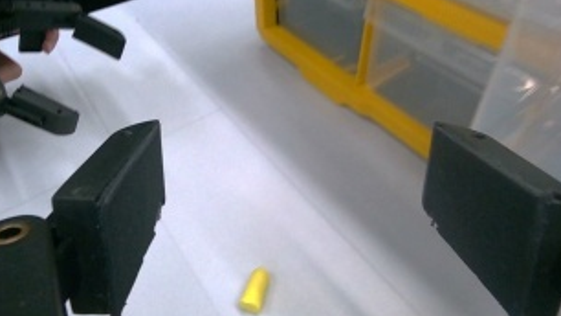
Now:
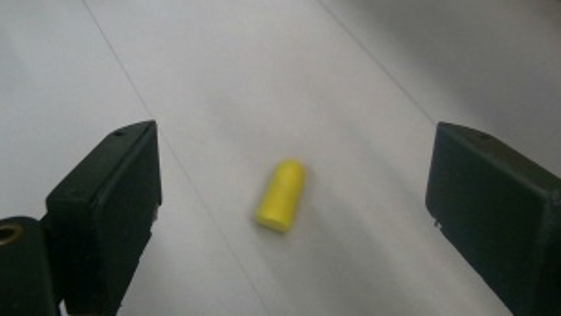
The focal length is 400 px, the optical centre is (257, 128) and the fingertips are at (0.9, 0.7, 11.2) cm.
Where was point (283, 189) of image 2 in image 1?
[256, 284]
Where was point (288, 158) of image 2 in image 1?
[260, 267]
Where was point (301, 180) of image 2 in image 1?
[268, 280]
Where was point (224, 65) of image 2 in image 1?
[220, 211]
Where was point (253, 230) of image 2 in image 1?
[237, 313]
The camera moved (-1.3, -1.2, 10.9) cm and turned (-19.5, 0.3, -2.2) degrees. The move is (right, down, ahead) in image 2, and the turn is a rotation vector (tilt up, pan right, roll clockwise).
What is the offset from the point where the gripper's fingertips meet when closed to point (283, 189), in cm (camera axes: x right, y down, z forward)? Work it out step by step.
Same point in image 1: (256, 284)
Lens distortion: small
Without the rotation = (256, 284) rotated by (19.5, -0.3, 2.2) degrees = (251, 140)
Parallax in y = 140 - 189 = -49 px
Pixels from centre = 140 - 128 = 12 px
Depth = (focal length * move down - pixels from centre * move ahead) / parallax = (400 * (-1.2) - 12 * 10.9) / (-49) = (-480 - 130.8) / (-49) = -610.8 / (-49) = 12.5 cm
Right of the camera = (x - centre x) * depth / focal length = (283 - 257) * 12.5 / 400 = 0.8 cm
Down from the camera = (y - centre y) * depth / focal length = (189 - 128) * 12.5 / 400 = 1.9 cm
Offset = (right, down, depth) - fingertips = (0.8, 1.9, 12.5) - (0.9, 0.7, 11.2) = (-0.1, 1.2, 1.3) cm
Between the fingers? maybe
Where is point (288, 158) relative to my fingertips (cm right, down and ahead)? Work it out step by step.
Same point in image 1: (260, 267)
Lens distortion: small
Without the rotation = (260, 267) rotated by (19.5, -0.3, 2.2) degrees = (255, 126)
Parallax in x = 255 - 288 = -33 px
Pixels from centre = 255 - 257 = -2 px
Depth = (focal length * move right - pixels from centre * move ahead) / parallax = (400 * (-1.3) - (-2) * 10.9) / (-33) = (-520 - (-21.8)) / (-33) = -498.2 / (-33) = 15.1 cm
Right of the camera = (x - centre x) * depth / focal length = (288 - 257) * 15.1 / 400 = 1.2 cm
Down from the camera = (y - centre y) * depth / focal length = (158 - 128) * 15.1 / 400 = 1.1 cm
Offset = (right, down, depth) - fingertips = (1.2, 1.1, 15.1) - (0.9, 0.7, 11.2) = (0.3, 0.4, 3.9) cm
Between the fingers? no
